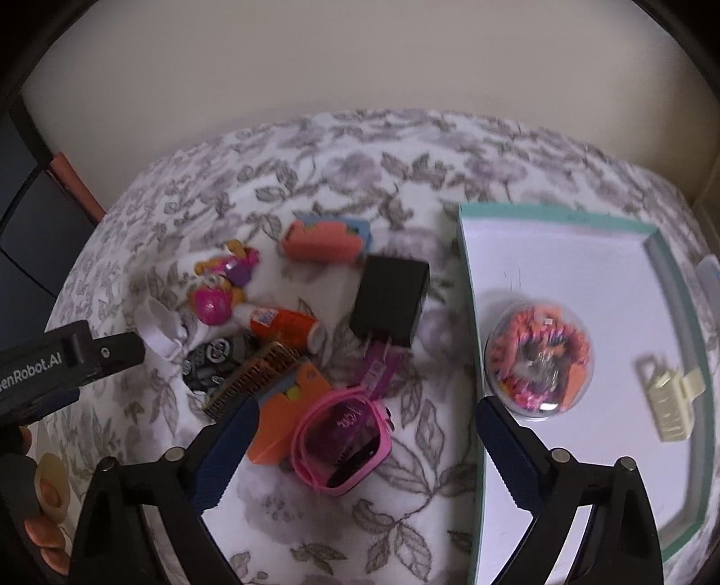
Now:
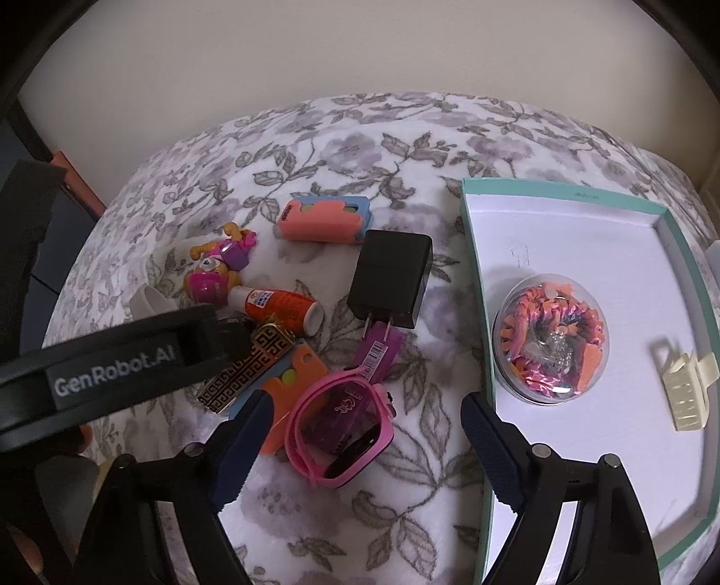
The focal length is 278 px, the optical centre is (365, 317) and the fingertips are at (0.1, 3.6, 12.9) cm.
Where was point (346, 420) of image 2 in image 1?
[348, 433]
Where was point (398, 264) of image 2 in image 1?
[397, 289]
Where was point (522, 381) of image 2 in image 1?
[511, 399]
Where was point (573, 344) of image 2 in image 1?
[560, 363]
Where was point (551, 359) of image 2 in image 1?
[539, 378]
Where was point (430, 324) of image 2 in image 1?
[426, 343]
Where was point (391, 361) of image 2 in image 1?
[389, 378]
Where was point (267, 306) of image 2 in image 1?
[272, 324]
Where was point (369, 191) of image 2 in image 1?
[369, 212]
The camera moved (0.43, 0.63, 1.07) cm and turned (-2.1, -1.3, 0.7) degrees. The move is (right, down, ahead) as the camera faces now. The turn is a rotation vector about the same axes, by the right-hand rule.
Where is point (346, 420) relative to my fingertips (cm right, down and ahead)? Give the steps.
Same point in image 1: (348, 433)
Lens distortion: too large to triangulate
Estimated depth ≈ 14.2 cm
Right of the camera ≈ -1.0 cm
Down from the camera ≈ 5.5 cm
Offset = (right, down, depth) - fingertips = (-1.0, 5.5, 14.2) - (0.1, 3.6, 12.9) = (-1.1, 1.9, 1.3) cm
Would closing now pinch that exact spot? no
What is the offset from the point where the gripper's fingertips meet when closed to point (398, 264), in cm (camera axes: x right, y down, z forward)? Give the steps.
Same point in image 1: (397, 289)
Lens distortion: too large to triangulate
Estimated depth ≈ 15.4 cm
Right of the camera = (x - centre x) × depth / focal length = (398 - 365) × 15.4 / 278 = 1.8 cm
Down from the camera = (y - centre y) × depth / focal length = (264 - 317) × 15.4 / 278 = -2.9 cm
Offset = (right, down, depth) - fingertips = (1.8, -2.9, 15.4) - (0.1, 3.6, 12.9) = (1.7, -6.5, 2.5) cm
Would closing now pinch that exact spot? no
